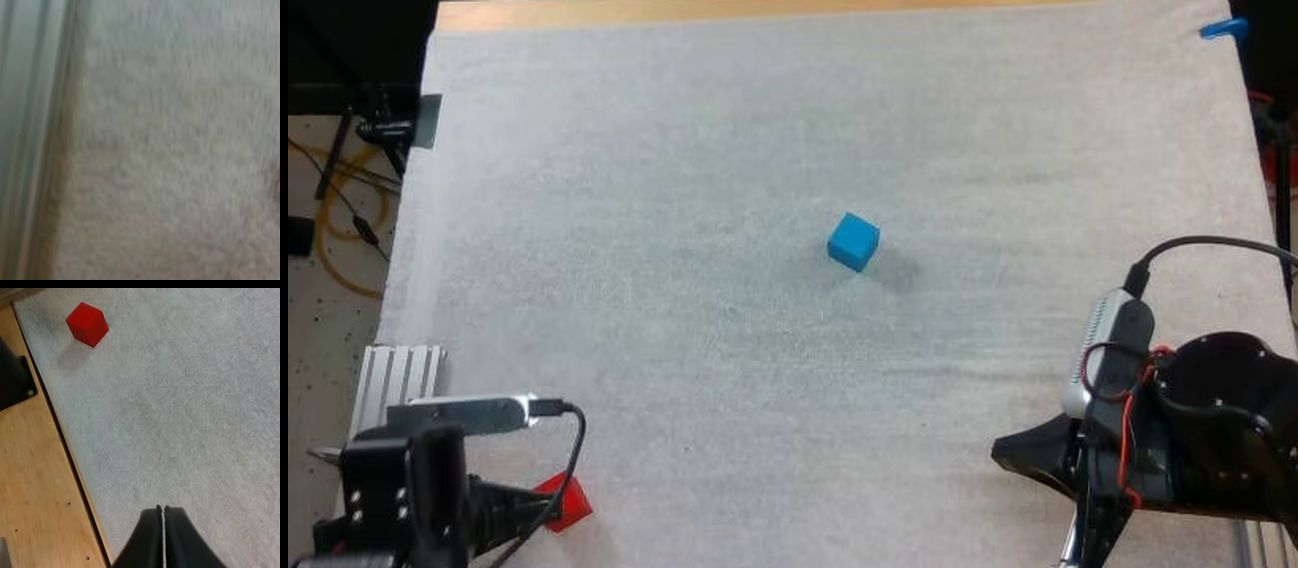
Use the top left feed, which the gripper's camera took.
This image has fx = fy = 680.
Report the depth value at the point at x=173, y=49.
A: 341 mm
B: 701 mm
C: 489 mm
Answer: A
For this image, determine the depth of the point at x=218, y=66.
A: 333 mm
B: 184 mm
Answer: A
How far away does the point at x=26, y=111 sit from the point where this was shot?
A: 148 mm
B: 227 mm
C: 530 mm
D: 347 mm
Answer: D
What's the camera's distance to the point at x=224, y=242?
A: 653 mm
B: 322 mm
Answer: B
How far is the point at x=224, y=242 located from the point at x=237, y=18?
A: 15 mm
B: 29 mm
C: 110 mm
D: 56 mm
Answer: C
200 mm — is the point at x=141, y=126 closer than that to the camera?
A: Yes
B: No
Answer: B
